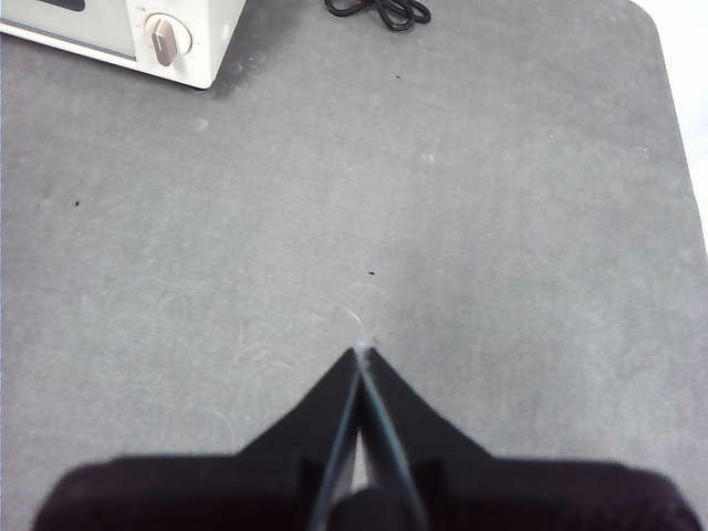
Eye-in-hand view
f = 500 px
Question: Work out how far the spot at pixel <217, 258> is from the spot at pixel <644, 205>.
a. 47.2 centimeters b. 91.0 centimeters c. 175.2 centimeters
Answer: a. 47.2 centimeters

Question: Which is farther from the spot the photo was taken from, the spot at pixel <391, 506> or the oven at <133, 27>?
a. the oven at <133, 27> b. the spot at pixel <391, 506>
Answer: a. the oven at <133, 27>

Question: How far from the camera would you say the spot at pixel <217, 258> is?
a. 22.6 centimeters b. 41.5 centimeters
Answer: b. 41.5 centimeters

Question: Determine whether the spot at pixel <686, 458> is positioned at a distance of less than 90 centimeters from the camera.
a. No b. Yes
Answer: b. Yes

